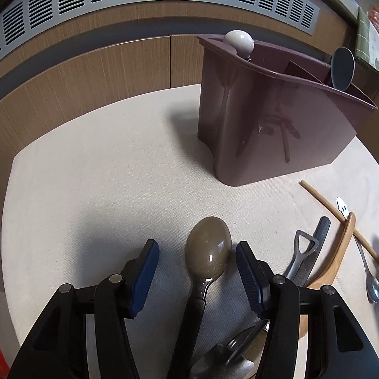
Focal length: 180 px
The spot at pixel (119, 280) appears at a camera distance of 7.1 cm.
The direct distance between the spot at pixel (314, 222) and the brown spoon at (207, 247) works out to 10.6 cm.
Of the spot at pixel (165, 171) and the spot at pixel (188, 289), the shallower in depth is the spot at pixel (188, 289).
From the viewpoint of this photo, the brown spoon at (207, 247) is 11.6 cm away.
The distance from the camera to the spot at pixel (272, 94) is 7.5 cm.
